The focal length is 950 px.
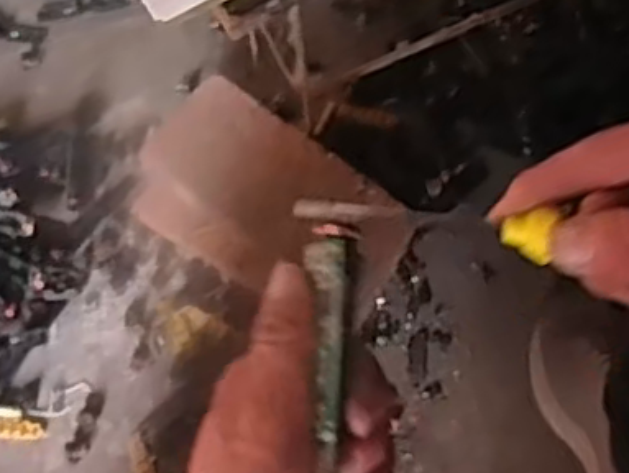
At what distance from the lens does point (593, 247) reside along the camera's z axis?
1.030ft

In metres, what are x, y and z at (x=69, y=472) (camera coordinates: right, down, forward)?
(-0.196, 0.187, 0.795)

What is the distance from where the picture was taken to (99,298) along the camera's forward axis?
845 millimetres

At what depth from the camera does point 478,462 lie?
78.8 centimetres

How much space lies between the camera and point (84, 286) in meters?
0.846

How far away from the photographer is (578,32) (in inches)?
33.84

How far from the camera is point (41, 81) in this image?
0.925 metres

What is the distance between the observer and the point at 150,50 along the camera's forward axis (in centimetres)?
92.4

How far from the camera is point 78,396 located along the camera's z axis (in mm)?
816

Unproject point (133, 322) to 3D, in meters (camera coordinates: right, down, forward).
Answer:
(-0.156, 0.073, 0.844)

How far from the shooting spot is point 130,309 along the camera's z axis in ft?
2.775
